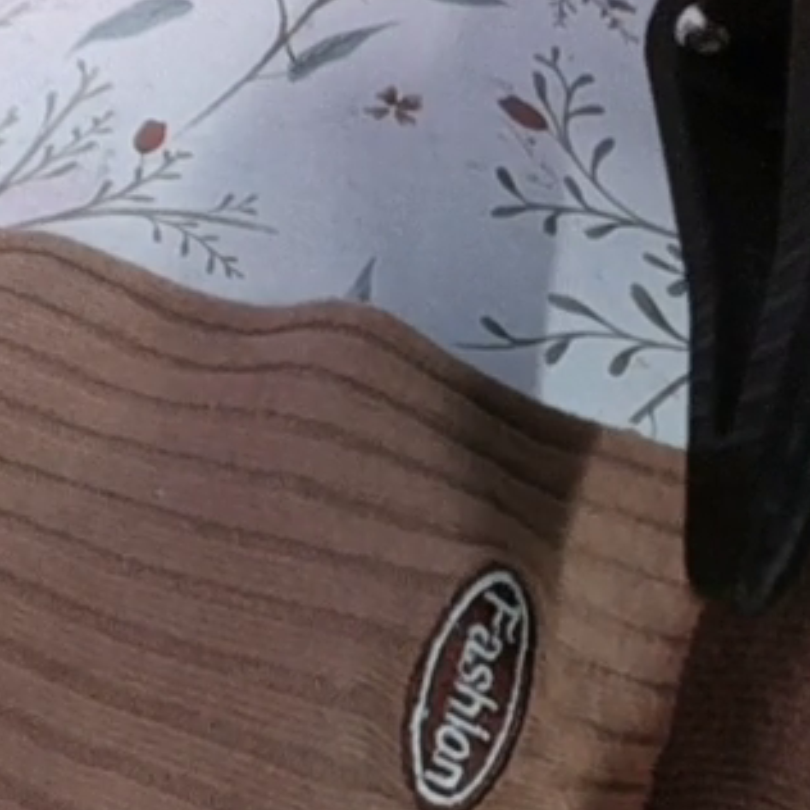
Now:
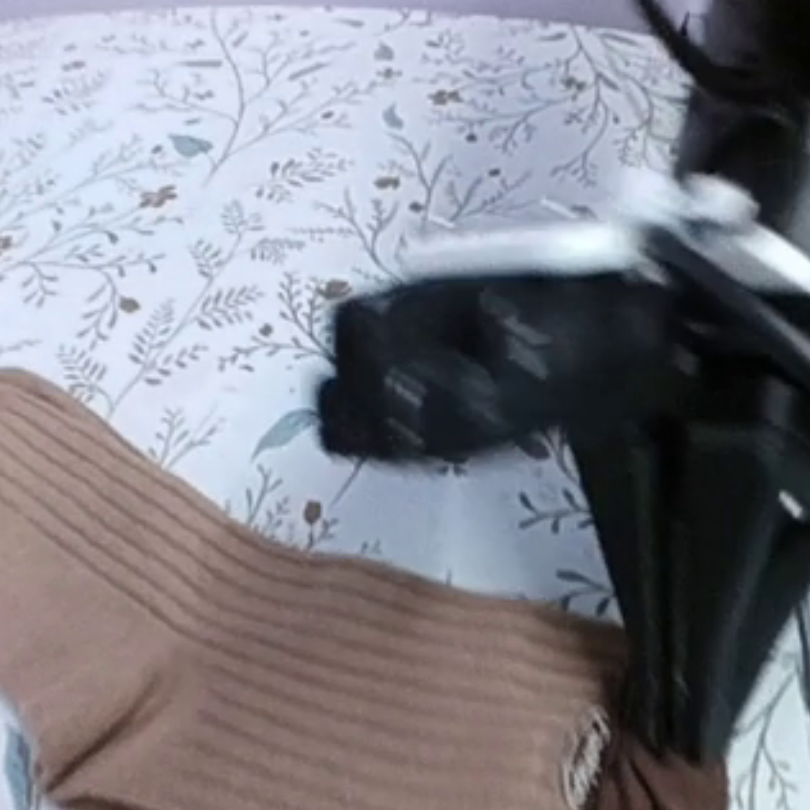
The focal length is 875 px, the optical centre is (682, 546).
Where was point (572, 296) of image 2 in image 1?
moved
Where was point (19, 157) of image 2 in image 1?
out of view
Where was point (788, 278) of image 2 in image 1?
out of view
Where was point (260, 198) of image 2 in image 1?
out of view
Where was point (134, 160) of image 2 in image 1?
out of view
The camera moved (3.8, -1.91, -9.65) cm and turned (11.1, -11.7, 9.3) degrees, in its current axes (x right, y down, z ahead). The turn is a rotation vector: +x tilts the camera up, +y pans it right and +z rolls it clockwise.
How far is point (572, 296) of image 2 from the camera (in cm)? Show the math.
Same point in image 1: it moved, so can't triangulate
Depth ≈ 10.9 cm
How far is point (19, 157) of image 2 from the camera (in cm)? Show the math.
Same point in image 1: out of view, so can't triangulate
Depth ≈ 31.8 cm
